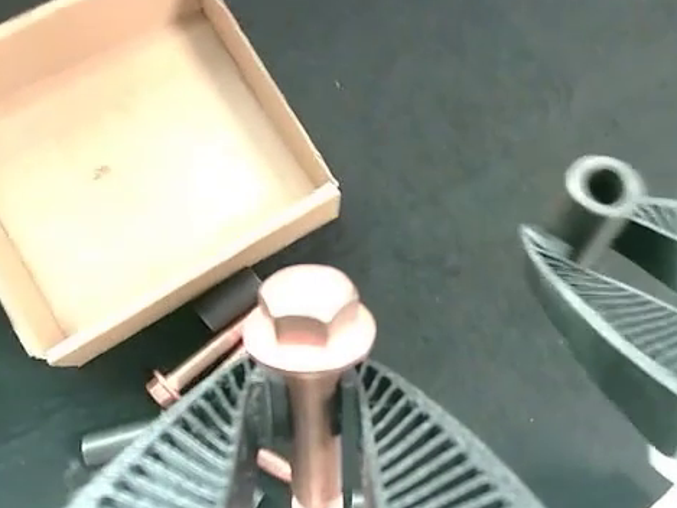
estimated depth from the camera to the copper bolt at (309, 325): 11.4 cm
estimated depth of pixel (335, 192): 33.1 cm
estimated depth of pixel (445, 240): 35.5 cm
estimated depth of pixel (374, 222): 35.9 cm
